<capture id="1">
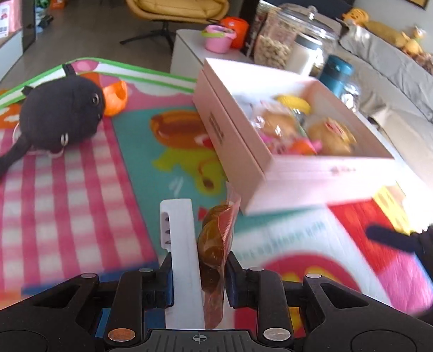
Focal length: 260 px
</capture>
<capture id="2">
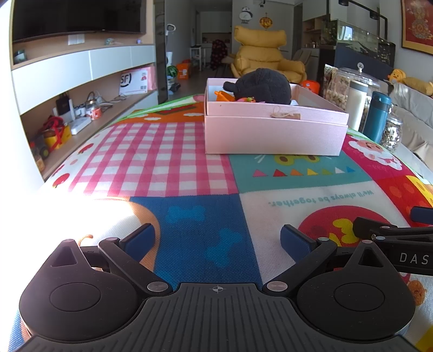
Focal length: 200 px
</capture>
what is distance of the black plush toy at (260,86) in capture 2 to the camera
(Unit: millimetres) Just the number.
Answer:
245
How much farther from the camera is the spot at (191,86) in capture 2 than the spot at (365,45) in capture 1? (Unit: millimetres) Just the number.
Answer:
1318
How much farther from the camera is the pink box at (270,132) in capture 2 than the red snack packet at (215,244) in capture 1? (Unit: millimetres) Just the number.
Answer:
112
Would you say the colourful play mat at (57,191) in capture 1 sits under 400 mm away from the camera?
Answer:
yep
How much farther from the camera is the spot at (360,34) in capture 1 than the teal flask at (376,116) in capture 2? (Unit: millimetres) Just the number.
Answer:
1397
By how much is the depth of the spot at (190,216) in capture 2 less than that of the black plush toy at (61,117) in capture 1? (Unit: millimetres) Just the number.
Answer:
30
